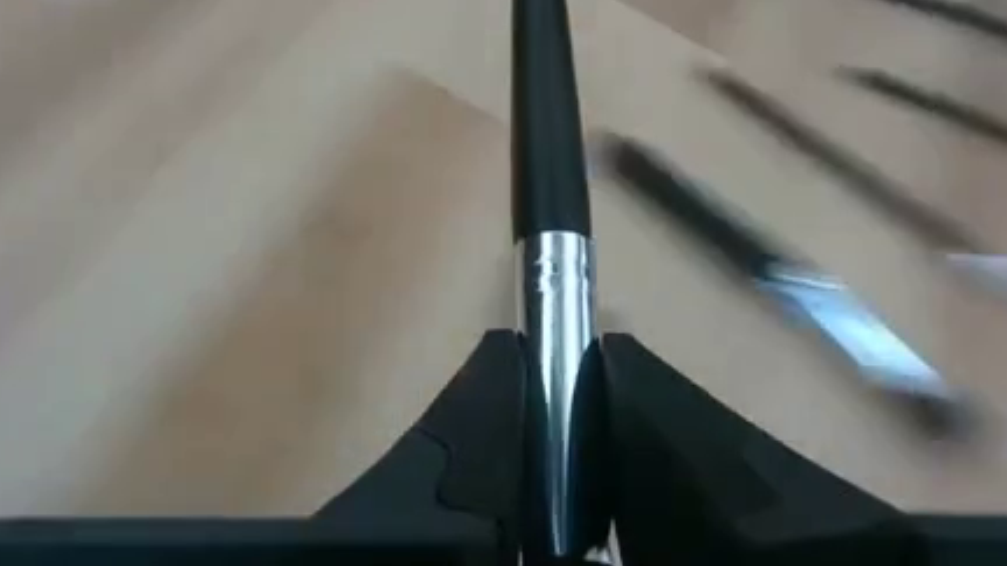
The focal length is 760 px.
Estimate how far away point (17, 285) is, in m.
0.169
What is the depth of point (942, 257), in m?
0.245
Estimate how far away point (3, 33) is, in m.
0.198
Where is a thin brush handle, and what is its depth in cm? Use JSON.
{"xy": [942, 234], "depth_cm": 25.0}
